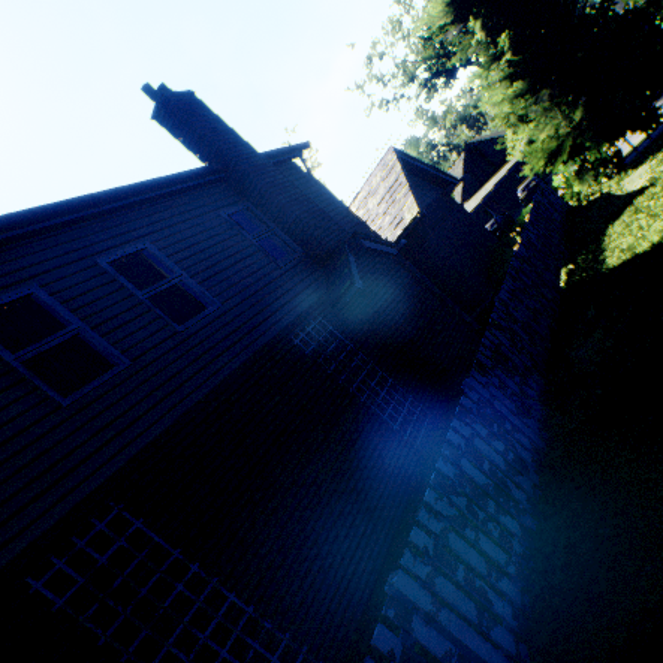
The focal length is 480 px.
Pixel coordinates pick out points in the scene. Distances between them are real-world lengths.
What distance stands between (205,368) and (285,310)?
228cm

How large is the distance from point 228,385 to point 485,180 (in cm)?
4407

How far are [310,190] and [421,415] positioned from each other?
22.1 feet

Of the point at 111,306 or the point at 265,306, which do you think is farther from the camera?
the point at 265,306

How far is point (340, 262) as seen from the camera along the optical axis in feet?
33.2

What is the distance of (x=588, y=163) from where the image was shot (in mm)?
17718

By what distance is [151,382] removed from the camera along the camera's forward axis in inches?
267

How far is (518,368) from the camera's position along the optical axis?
19.9 ft

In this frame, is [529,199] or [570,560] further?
[529,199]

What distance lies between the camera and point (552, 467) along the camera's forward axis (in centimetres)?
473

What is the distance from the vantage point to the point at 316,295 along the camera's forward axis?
10.0 meters

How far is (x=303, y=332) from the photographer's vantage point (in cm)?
906

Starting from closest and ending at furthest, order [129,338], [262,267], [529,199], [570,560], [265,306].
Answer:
1. [570,560]
2. [129,338]
3. [265,306]
4. [262,267]
5. [529,199]

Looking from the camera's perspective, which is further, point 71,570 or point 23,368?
point 23,368

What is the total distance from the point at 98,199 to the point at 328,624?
6.94 meters

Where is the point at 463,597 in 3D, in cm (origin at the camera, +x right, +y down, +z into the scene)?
(96, 194, 328)

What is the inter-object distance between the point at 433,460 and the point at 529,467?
339 cm

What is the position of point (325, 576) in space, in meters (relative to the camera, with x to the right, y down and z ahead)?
(-0.06, 3.23, 6.15)

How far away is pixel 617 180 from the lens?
49.5ft

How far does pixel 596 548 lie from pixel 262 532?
4122 millimetres

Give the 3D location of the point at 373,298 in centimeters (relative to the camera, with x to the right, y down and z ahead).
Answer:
(91, -66, 997)

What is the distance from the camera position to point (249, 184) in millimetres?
10620

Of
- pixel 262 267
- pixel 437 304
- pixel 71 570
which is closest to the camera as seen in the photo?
pixel 71 570
